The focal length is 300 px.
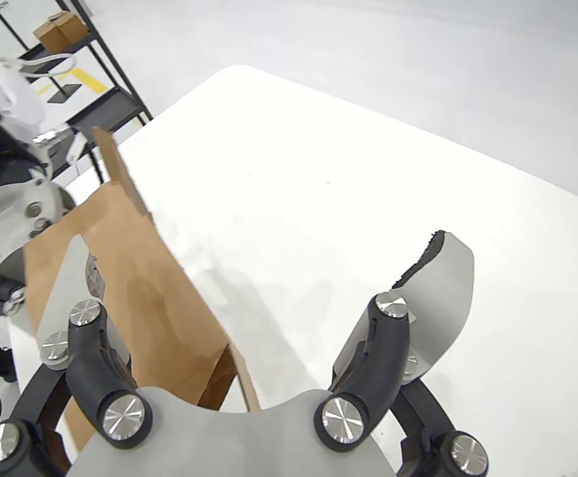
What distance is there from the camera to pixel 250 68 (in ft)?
1.84

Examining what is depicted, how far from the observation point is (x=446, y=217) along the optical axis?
330mm

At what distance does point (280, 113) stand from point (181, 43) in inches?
87.05

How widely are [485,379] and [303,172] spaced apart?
0.939 feet

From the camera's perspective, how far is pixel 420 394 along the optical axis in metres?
0.09

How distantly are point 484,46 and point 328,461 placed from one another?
6.101ft

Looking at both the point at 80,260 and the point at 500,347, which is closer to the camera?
the point at 80,260

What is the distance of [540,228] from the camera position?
304 millimetres

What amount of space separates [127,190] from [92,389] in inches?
4.80

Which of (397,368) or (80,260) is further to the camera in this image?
(80,260)

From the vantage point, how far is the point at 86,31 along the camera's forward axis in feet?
3.03

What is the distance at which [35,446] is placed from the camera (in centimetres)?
6.0

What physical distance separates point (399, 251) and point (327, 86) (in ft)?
4.62

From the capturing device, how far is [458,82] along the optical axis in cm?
130.9

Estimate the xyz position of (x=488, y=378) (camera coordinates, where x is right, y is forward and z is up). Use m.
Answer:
(0.158, 0.255, -0.113)

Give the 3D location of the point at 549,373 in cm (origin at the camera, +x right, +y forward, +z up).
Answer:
(20.5, 24.8, -10.7)

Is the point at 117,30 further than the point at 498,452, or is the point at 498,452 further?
the point at 117,30

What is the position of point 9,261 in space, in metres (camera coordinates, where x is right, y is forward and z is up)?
(-0.172, 0.158, -0.015)

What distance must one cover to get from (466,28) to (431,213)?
170.5cm

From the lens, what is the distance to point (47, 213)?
166 millimetres

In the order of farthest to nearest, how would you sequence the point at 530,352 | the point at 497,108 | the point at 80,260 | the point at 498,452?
the point at 497,108
the point at 530,352
the point at 498,452
the point at 80,260

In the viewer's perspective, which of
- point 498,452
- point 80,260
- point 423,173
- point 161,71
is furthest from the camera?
point 161,71

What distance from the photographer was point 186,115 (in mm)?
531
